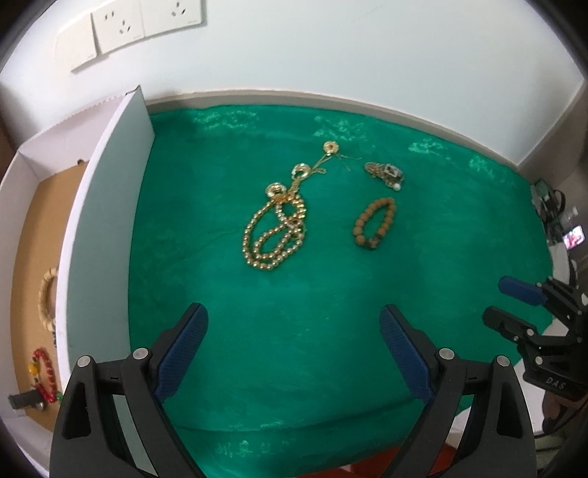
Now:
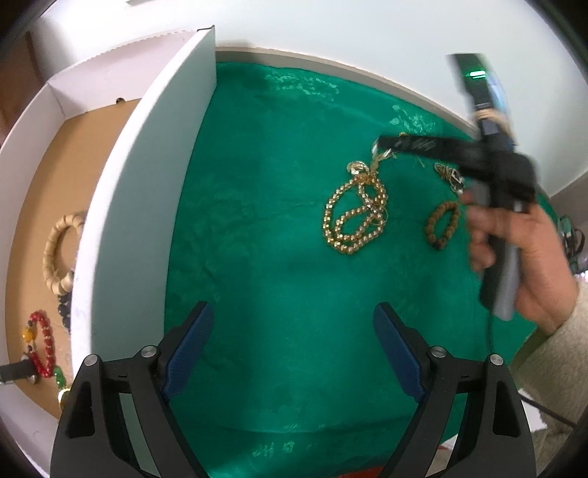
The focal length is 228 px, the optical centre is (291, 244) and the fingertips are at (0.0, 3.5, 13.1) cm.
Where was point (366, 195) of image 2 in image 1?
[283, 214]
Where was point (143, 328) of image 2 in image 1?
[112, 347]
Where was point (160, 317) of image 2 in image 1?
[127, 340]
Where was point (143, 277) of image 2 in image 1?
[106, 310]
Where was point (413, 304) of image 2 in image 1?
[344, 306]
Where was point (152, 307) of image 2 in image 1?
[119, 332]
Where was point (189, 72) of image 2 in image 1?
[124, 131]
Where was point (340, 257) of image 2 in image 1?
[261, 274]
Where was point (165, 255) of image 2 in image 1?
[124, 291]
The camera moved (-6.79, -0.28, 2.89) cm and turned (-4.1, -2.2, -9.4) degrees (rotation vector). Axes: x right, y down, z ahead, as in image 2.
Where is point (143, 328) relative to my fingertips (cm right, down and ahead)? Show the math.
Match in image 1: (112, 347)
Lens distortion: too large to triangulate
Depth ≈ 11.7 cm
Right of the camera ≈ -9.6 cm
Down from the camera ≈ 5.4 cm
Offset = (right, down, depth) − fingertips = (-9.6, 5.4, 11.7) − (0.0, 3.5, 13.1) = (-9.6, 1.9, -1.4) cm
Would the fingertips close on that exact spot? no
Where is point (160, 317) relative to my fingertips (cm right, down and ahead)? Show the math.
Match in image 1: (127, 340)
Lens distortion: too large to triangulate
Depth ≈ 14.7 cm
Right of the camera ≈ -10.0 cm
Down from the camera ≈ 5.7 cm
Offset = (right, down, depth) − fingertips = (-10.0, 5.7, 14.7) − (0.0, 3.5, 13.1) = (-10.0, 2.2, 1.6) cm
Would the fingertips close on that exact spot? no
